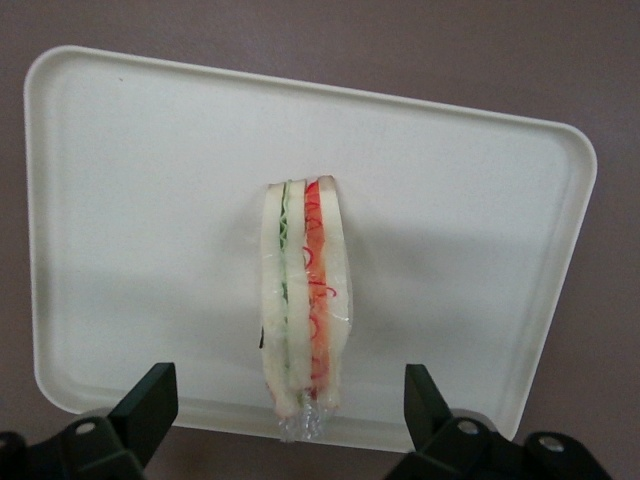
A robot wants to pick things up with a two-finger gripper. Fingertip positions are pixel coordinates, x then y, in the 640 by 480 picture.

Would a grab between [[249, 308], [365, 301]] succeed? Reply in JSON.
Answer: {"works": true}

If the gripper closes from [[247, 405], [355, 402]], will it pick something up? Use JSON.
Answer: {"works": false, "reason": "slips"}

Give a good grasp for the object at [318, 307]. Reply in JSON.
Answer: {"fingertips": [[248, 304], [367, 300]]}

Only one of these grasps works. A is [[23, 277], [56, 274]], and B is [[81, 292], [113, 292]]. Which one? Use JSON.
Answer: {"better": "A", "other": "misses"}

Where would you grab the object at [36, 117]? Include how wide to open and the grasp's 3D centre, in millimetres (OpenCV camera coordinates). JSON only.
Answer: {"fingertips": [[18, 250], [60, 251]], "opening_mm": 30, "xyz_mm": [-206, 4, 280]}

